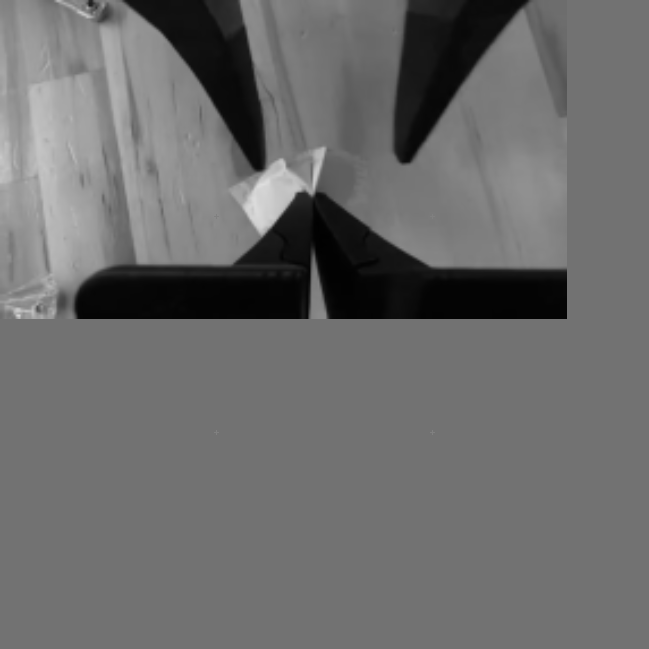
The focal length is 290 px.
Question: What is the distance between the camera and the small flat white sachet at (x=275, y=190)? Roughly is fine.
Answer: Approximately 113 mm

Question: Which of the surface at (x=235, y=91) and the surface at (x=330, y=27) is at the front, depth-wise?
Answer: The surface at (x=235, y=91)

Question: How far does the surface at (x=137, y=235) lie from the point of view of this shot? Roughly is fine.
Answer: Approximately 144 mm

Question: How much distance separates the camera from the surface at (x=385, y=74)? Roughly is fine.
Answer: Approximately 146 mm

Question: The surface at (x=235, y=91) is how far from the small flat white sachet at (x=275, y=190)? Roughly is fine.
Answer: Approximately 42 mm

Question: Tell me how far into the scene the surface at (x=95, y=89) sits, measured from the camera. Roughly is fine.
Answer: Approximately 152 mm

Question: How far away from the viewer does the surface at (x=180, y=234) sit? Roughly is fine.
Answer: Approximately 143 mm

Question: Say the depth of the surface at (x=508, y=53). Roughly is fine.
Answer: Approximately 145 mm

